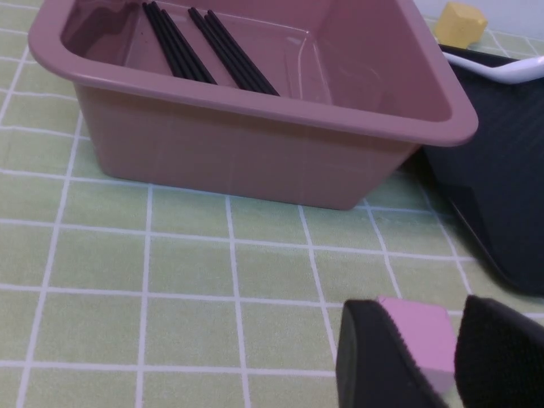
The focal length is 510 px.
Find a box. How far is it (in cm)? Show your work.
Pixel: (254, 153)
Endpoints: (80, 105), (471, 105)
Size in the image = 471 − 80 = 391 px
Physical size ≈ 21.4 cm
Depth = focal length × physical size / size in the image = 510 × 21.4 / 391 = 27.9 cm
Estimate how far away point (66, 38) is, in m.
0.262
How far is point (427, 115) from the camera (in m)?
0.304
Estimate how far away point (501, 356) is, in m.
0.100
